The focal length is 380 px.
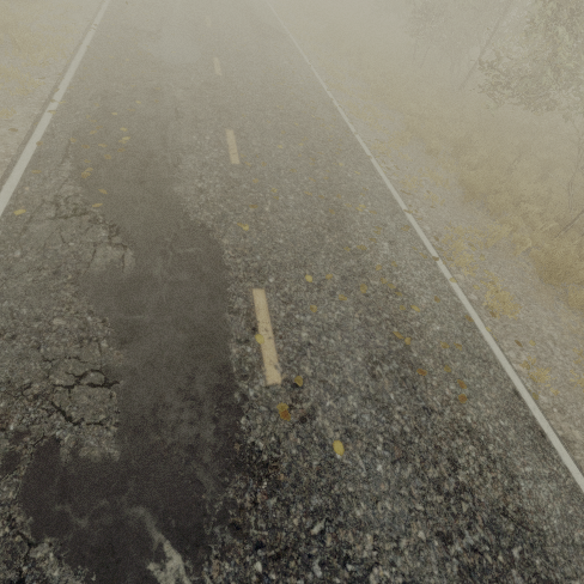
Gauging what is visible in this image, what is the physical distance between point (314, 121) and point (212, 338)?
25.7 feet

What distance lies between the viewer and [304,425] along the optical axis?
167 inches

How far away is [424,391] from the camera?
496 centimetres

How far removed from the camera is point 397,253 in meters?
7.01

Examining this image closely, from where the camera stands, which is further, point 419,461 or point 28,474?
point 419,461

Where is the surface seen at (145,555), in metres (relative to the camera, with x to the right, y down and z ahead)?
(-1.20, 2.15, 3.16)

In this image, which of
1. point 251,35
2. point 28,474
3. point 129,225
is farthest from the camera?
point 251,35

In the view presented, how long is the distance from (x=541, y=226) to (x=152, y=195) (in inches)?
349

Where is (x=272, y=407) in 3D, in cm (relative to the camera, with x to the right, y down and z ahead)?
(-22, 128, 428)

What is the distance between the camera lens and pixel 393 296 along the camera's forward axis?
20.1ft

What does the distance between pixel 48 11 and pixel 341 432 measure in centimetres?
1578

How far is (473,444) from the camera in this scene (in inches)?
182

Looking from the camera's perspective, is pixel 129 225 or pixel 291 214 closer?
pixel 129 225

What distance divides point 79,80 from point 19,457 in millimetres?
8883

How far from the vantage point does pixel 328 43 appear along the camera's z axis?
1783cm

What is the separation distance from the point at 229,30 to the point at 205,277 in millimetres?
13404

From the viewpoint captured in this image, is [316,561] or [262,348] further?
[262,348]

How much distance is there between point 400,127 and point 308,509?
11.8m

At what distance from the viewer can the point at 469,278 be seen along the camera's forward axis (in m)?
7.36

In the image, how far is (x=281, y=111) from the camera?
10.2 m

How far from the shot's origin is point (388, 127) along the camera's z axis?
472 inches

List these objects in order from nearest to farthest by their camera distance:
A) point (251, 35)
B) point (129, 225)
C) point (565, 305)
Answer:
point (129, 225), point (565, 305), point (251, 35)

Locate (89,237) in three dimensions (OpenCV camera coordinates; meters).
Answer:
(-2.92, -0.79, 5.49)
